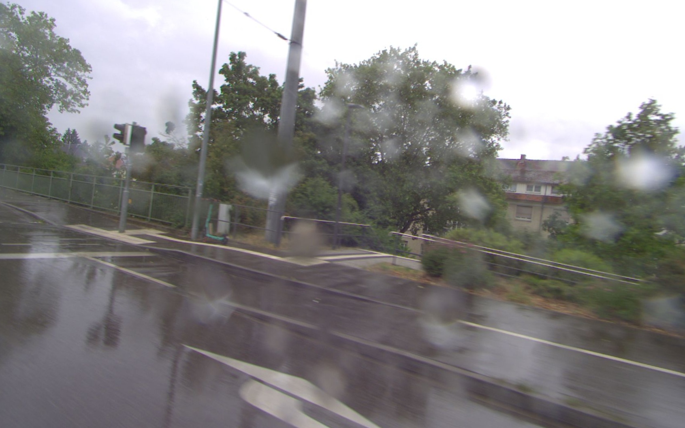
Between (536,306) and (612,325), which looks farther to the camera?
(536,306)

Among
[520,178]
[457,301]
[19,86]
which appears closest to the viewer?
[457,301]

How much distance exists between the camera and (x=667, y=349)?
6.58 metres

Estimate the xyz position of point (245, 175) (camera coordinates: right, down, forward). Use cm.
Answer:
(-351, -136, 1459)

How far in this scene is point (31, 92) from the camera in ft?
97.0

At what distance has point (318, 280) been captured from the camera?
778 cm

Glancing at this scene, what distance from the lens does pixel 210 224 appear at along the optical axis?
1161 cm

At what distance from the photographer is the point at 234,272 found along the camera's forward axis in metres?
8.26

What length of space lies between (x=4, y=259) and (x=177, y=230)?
231 inches

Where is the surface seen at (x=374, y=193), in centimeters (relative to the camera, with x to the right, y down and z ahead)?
(201, -123, 2514)

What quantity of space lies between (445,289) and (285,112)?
6.61 metres

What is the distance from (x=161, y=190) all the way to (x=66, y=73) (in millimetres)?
25201

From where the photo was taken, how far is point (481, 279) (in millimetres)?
8170

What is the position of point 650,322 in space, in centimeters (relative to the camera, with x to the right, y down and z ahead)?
(527, 178, 674)

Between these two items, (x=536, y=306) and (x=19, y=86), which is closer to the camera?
(x=536, y=306)

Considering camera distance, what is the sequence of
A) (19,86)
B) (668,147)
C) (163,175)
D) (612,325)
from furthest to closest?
(19,86) → (163,175) → (668,147) → (612,325)

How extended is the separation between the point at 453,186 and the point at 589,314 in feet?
76.1

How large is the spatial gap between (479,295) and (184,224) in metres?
9.27

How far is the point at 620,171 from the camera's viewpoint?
13726 millimetres

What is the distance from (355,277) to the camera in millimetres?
8226

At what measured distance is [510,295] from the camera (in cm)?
774

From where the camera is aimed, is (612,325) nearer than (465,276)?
Yes

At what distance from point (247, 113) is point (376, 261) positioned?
55.3 feet
